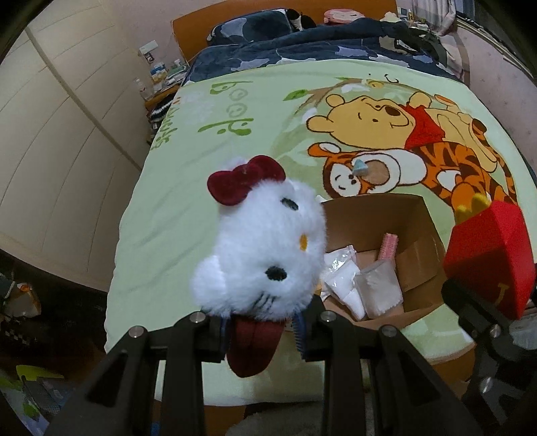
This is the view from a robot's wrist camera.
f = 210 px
Q: how far is the cardboard box @ <358, 221> from the white cat plush @ <263, 267> in real life
A: approximately 257 millimeters
Q: Tell me how wide the white cat plush is.
A: approximately 46 millimeters
Q: Can you tell me whether the cardboard box or the white cat plush is closer to the camera?
A: the white cat plush
